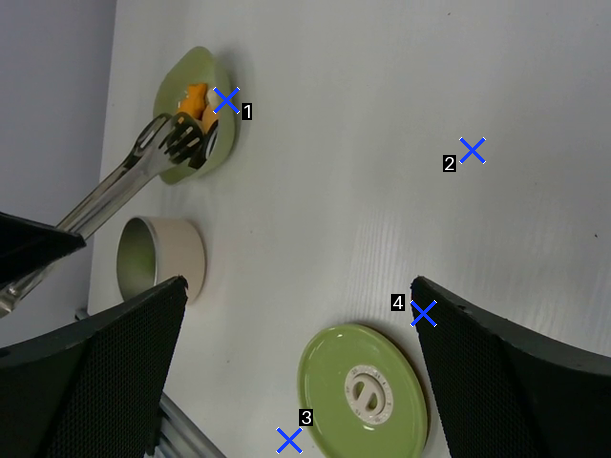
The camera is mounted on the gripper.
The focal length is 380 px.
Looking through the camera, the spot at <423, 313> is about 0.131 metres away.
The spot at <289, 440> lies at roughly 0.347 metres from the camera.
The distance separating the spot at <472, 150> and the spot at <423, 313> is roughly 0.153 metres.
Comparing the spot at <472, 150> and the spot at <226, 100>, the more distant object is the spot at <226, 100>.
